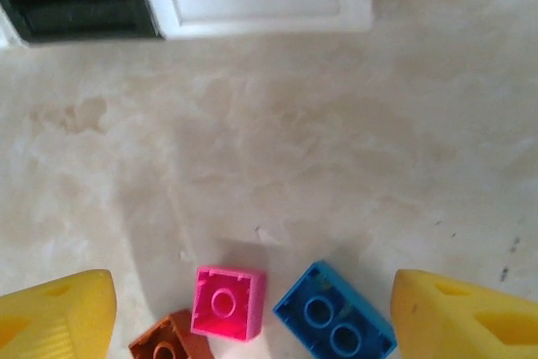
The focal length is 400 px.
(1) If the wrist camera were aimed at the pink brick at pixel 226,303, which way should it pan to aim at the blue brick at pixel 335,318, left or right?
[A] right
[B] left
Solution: A
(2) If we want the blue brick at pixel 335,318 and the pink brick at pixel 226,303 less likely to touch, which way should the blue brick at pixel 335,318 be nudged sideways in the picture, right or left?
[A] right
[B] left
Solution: A
